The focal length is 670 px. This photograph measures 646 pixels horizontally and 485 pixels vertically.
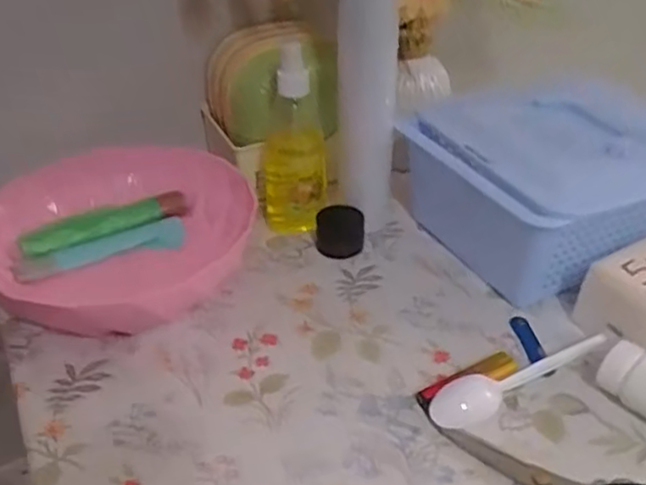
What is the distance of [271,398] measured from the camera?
489 millimetres

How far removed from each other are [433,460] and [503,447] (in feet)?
0.162

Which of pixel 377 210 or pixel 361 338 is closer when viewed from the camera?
pixel 361 338

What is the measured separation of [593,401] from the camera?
0.480m

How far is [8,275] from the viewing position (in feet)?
1.963

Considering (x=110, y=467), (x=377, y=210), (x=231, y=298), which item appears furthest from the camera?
(x=377, y=210)

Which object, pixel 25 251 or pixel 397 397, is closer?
pixel 397 397

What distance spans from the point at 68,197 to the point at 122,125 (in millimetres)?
143

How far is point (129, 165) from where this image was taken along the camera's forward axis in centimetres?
69.1

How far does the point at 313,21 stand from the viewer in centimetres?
74.4

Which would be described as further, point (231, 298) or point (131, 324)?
point (231, 298)

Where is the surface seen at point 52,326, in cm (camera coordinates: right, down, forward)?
(-21.4, 6.7, 53.3)

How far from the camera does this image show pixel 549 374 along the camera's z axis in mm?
497

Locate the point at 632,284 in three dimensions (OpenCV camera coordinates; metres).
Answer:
(0.225, 0.031, 0.490)

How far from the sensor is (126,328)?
0.524m

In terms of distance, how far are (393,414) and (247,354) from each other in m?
0.124

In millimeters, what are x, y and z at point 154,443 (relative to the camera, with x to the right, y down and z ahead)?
(-115, 137, 458)

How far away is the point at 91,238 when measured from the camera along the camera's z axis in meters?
0.628

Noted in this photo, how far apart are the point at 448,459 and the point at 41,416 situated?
286 mm

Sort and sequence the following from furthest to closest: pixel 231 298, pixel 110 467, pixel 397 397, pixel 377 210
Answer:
pixel 377 210, pixel 231 298, pixel 397 397, pixel 110 467

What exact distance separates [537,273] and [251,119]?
1.027 ft

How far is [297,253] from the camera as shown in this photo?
2.066 ft

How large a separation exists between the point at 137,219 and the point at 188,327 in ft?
0.477
